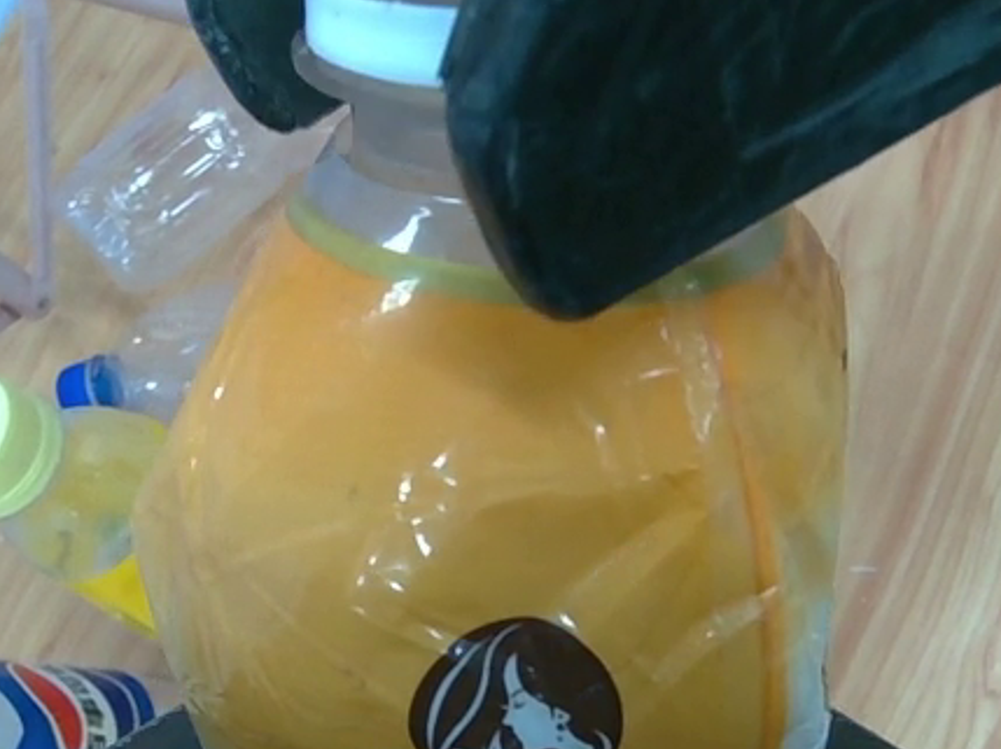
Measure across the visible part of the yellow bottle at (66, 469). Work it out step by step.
Real size ≈ 4.0 cm
Edge pixels: (16, 549), (105, 409)
Size in the image = √((105 - 16)² + (549 - 409)²) = 166 px
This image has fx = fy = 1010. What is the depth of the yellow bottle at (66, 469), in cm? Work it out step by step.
Depth = focal length · real size / size in the image = 1010 · 4.0 / 166 = 24.3 cm
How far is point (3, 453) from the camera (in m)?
0.219
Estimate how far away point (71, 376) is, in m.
0.450
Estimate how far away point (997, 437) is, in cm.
37.4
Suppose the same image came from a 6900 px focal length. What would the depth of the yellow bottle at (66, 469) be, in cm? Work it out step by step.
Depth = focal length · real size / size in the image = 6900 · 4.0 / 166 = 166.3 cm
